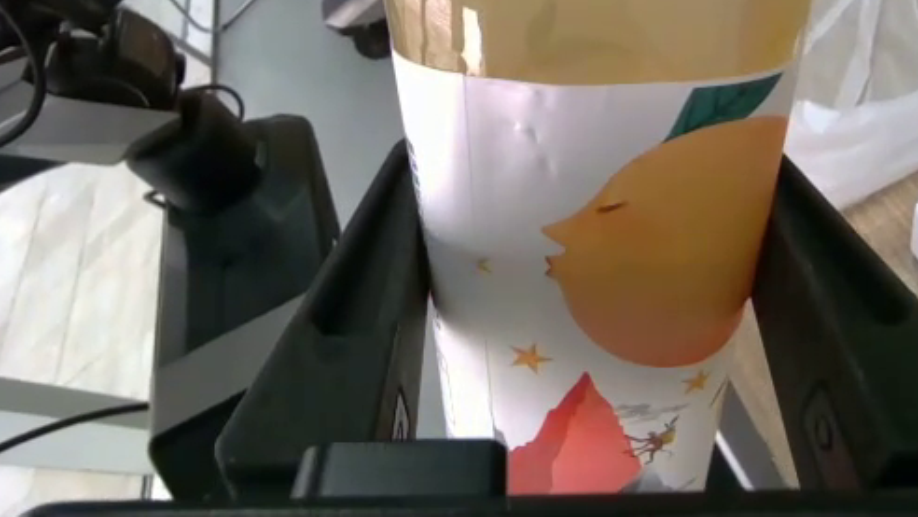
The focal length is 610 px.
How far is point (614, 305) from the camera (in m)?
0.088
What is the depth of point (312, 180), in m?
0.502
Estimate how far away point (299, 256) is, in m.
0.455
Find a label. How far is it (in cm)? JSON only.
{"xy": [596, 187], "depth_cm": 7.8}
